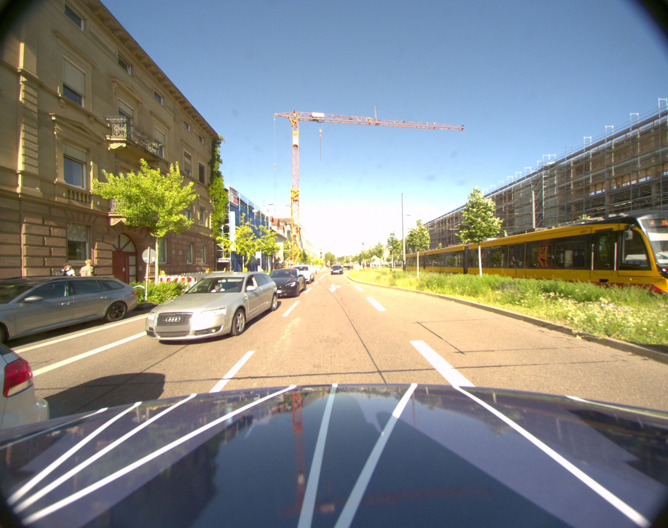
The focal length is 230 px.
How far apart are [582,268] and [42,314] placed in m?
18.8

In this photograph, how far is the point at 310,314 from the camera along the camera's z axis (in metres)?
7.88

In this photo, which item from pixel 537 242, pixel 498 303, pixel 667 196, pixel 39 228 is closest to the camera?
pixel 498 303

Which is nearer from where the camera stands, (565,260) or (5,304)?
(5,304)

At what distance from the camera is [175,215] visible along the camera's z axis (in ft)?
34.8

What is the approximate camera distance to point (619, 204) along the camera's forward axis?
115ft

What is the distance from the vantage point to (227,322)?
494 centimetres

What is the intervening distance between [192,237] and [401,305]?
61.8 ft

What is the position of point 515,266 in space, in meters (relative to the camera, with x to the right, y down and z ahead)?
(11.36, 0.19, 14.71)

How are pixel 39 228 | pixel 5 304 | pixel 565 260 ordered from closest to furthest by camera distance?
pixel 5 304
pixel 39 228
pixel 565 260

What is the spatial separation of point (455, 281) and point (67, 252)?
18502 millimetres

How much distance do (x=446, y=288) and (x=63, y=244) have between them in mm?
17187

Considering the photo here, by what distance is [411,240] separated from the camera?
22.0 metres

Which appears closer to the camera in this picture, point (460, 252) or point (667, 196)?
point (460, 252)

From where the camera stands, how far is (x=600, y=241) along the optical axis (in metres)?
9.75

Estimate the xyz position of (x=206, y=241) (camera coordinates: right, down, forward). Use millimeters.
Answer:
(-12116, -2129, 22408)

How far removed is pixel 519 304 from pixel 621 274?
5.72m

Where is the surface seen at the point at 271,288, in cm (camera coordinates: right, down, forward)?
(-220, 85, 818)

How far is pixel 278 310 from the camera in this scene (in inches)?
352

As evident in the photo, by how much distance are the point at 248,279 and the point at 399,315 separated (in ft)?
15.4

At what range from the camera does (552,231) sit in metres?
12.2

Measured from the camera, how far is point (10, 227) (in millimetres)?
8862

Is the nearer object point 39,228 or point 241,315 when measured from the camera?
point 241,315
